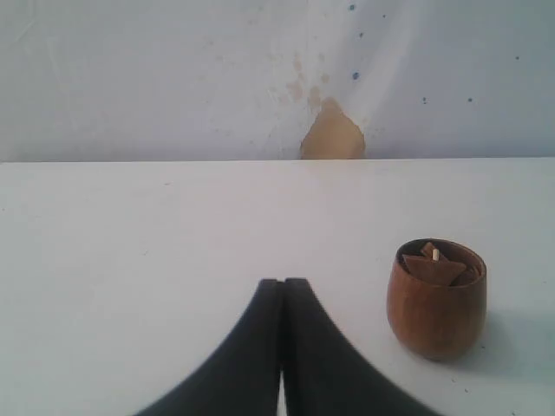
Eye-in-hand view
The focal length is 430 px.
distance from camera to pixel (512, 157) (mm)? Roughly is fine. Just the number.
743
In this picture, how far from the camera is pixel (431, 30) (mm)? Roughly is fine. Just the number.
664
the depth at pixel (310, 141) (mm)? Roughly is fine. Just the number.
751
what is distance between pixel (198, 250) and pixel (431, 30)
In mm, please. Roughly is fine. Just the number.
486
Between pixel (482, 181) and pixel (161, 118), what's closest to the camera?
pixel (482, 181)
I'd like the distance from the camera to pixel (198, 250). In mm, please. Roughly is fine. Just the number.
499
